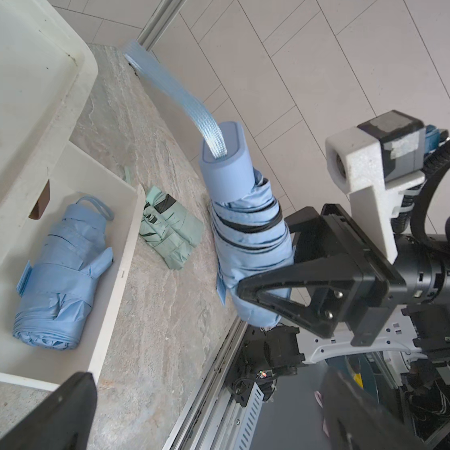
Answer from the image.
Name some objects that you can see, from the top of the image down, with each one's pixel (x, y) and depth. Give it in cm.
green folded umbrella: [187, 225], 59.7 cm
green folded umbrella: [174, 250], 54.4 cm

